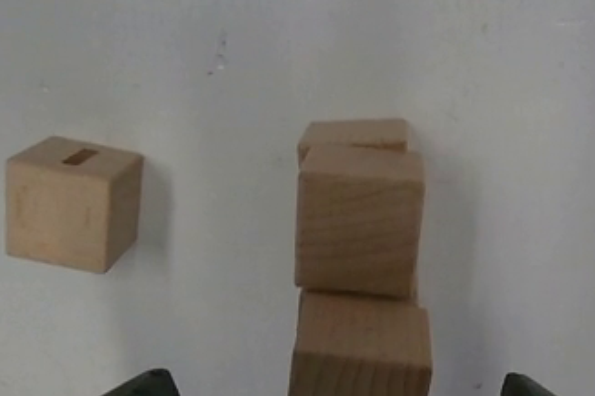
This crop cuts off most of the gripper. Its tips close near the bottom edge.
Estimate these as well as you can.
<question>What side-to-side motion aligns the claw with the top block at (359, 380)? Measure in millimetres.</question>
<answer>5 millimetres right</answer>
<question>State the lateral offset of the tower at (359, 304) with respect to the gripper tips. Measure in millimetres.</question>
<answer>5 millimetres right</answer>
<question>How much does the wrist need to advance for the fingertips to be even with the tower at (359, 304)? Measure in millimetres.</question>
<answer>Approx. 29 millimetres</answer>
